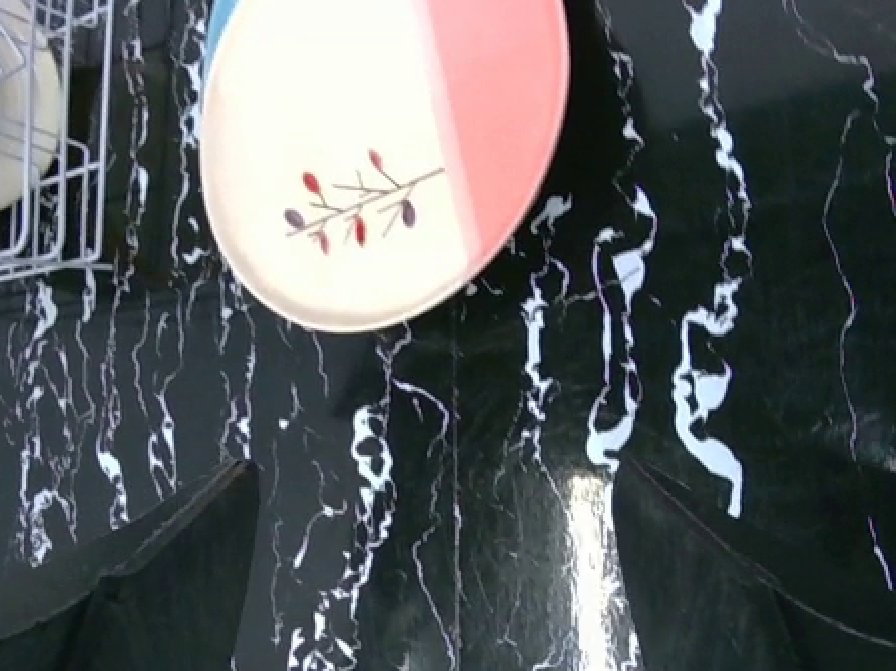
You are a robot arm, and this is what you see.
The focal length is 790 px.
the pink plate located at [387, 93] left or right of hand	Left
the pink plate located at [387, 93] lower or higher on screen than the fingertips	Higher
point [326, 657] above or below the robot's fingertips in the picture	Below
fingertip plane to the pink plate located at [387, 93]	25.2 cm
